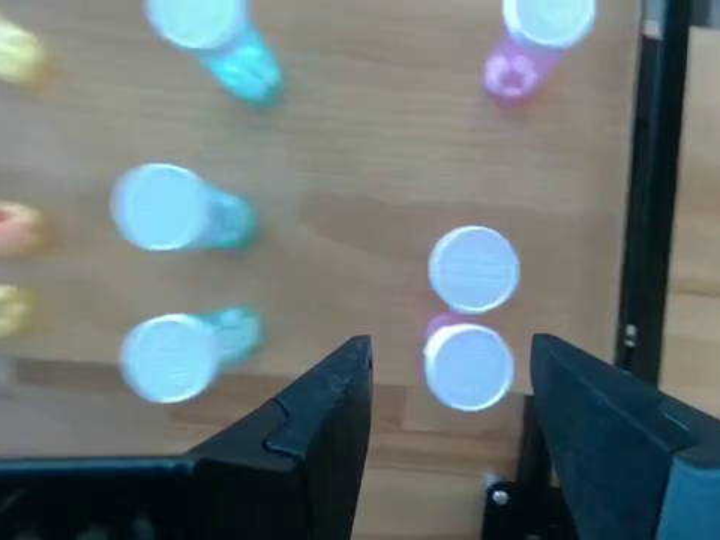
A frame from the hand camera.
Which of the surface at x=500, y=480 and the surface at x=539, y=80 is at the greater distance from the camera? the surface at x=500, y=480
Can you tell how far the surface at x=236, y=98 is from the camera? 215 millimetres
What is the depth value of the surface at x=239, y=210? 204 millimetres
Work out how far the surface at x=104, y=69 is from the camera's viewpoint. 223 millimetres
